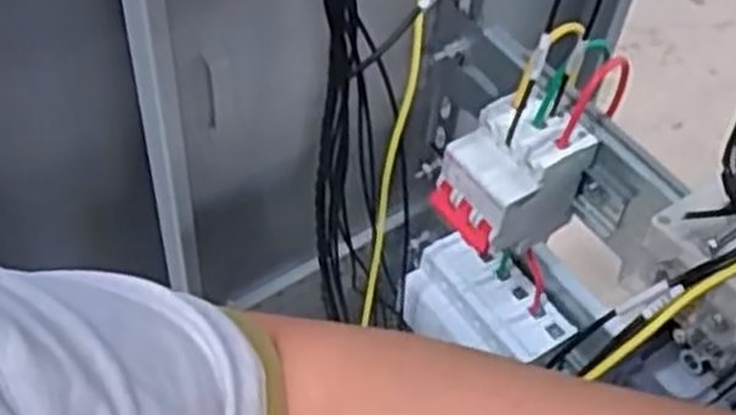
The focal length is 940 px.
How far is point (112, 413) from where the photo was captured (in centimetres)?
27.8

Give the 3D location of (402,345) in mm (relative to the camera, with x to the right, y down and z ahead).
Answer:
(13, 54, 365)

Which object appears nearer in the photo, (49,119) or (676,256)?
(676,256)

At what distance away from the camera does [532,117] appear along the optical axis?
1.698 ft

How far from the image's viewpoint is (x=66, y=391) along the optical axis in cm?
26.4

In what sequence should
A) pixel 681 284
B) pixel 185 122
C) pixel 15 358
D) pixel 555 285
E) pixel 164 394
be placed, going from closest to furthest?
pixel 15 358 → pixel 164 394 → pixel 681 284 → pixel 185 122 → pixel 555 285

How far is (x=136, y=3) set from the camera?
477 millimetres

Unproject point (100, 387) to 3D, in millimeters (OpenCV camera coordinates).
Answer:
(-80, 54, 280)

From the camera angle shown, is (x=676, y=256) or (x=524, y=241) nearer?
(x=676, y=256)

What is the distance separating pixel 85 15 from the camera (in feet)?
1.682

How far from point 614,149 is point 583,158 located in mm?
21

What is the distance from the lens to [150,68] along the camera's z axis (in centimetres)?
50.8

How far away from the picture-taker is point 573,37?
1.627 ft

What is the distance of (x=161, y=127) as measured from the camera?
536 millimetres

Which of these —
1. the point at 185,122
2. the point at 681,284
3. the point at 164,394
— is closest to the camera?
the point at 164,394

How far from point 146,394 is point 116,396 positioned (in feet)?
0.046

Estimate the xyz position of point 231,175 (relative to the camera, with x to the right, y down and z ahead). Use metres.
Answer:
(-0.088, -0.020, 0.608)

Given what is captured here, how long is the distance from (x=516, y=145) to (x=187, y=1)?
7.52 inches

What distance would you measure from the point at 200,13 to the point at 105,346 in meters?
0.247

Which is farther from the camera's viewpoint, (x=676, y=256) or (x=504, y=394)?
(x=676, y=256)

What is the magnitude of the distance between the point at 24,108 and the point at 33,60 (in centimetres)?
3.4

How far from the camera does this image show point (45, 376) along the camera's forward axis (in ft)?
0.849

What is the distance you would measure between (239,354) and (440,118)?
0.360m
